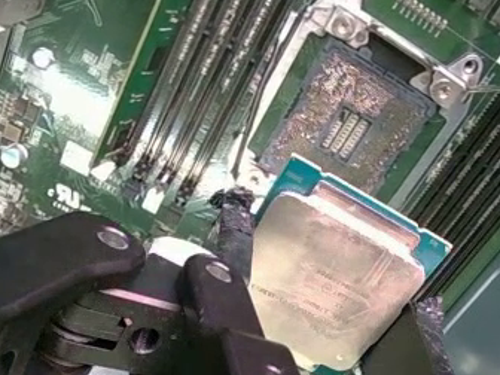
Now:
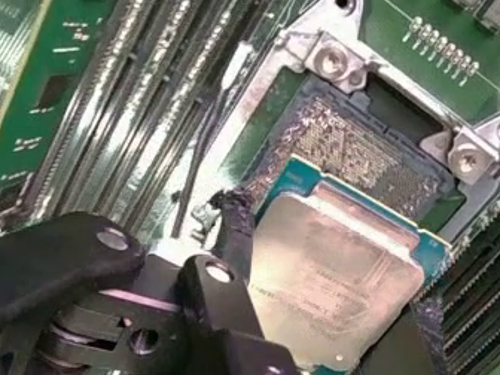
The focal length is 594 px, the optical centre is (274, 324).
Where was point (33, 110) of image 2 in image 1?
[143, 72]
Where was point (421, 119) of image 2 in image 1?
[409, 63]
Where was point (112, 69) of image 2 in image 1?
[190, 43]
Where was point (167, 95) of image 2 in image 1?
[230, 59]
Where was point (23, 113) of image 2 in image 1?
[137, 74]
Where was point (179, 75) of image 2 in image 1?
[238, 43]
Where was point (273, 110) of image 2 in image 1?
[304, 65]
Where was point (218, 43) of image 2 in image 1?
[264, 19]
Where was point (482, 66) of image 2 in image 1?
[450, 22]
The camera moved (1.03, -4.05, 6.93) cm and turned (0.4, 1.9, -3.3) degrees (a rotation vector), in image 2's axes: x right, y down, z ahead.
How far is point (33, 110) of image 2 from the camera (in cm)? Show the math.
In image 1: (143, 72)
Lens distortion: small
Corrected for the turn = (143, 72) rotated by (-0.4, -1.9, 3.3) degrees = (137, 67)
Disparity in x = 137 - 33 = 104 px
Pixels from centre = 137 - 274 = -137 px
Depth = (focal length × move right - pixels from centre × move ahead) / disparity = (594 × 1.03 - (-137) × 6.93) / 104 = (611.82 - (-949.41)) / 104 = 1561.23 / 104 = 15.0 cm
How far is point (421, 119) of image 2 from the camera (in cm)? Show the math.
In image 1: (409, 63)
Lens distortion: small
Corrected for the turn = (409, 63) rotated by (-0.4, -1.9, 3.3) degrees = (403, 77)
Disparity in y = 77 - 119 = -42 px
Pixels from centre = 77 - 324 = -247 px
Depth = (focal length × move down - pixels from centre × move ahead) / disparity = (594 × (-4.05) - (-247) × 6.93) / (-42) = (-2405.7 - (-1711.71)) / (-42) = -693.99 / (-42) = 16.5 cm
